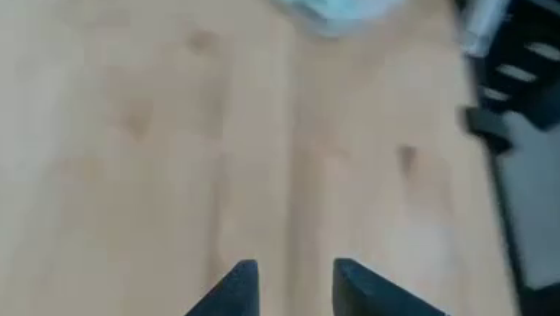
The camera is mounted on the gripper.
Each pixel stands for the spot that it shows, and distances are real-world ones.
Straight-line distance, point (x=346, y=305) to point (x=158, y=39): 261 millimeters.
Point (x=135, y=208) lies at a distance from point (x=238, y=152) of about 76 millimeters.
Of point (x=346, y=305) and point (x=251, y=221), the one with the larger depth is point (x=251, y=221).
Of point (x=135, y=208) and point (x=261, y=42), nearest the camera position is point (x=135, y=208).
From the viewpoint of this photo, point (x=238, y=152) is 295 millimeters away.
